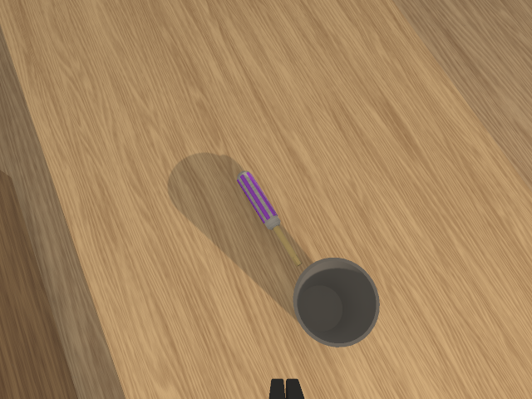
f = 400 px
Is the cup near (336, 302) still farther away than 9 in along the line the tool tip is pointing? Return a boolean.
true
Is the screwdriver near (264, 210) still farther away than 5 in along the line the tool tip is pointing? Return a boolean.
true
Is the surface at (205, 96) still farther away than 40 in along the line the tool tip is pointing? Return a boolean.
false
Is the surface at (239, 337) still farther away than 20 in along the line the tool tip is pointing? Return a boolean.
false
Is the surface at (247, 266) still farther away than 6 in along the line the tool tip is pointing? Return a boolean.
true
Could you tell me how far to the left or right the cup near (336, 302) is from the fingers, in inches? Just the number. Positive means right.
2.7
